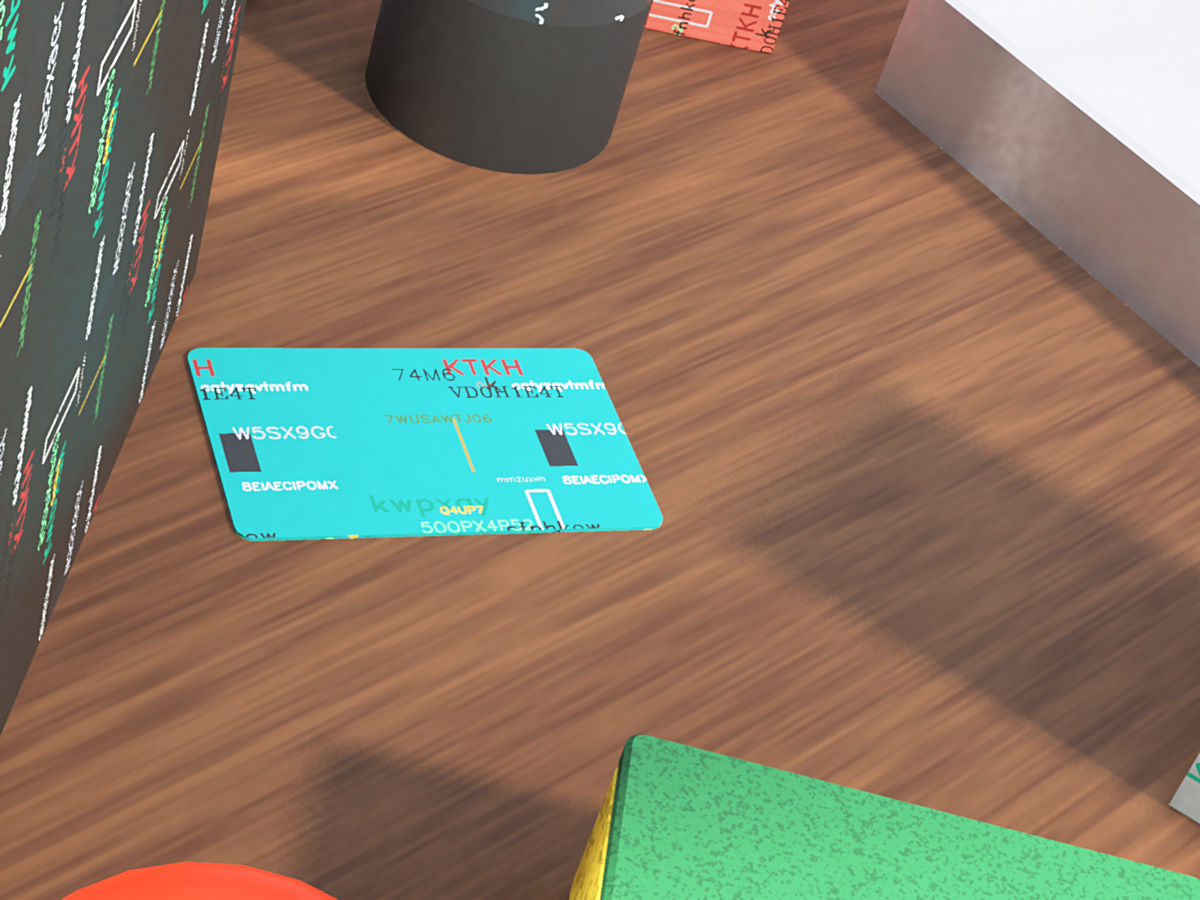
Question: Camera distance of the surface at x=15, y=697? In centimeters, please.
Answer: 42.0 centimetres.

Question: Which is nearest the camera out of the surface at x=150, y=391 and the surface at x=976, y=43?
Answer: The surface at x=150, y=391.

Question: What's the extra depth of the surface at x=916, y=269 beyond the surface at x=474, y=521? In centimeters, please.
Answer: 10.6 centimetres.

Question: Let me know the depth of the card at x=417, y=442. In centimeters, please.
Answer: 49.6 centimetres.

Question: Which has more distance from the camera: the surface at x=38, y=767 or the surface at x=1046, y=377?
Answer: The surface at x=1046, y=377.

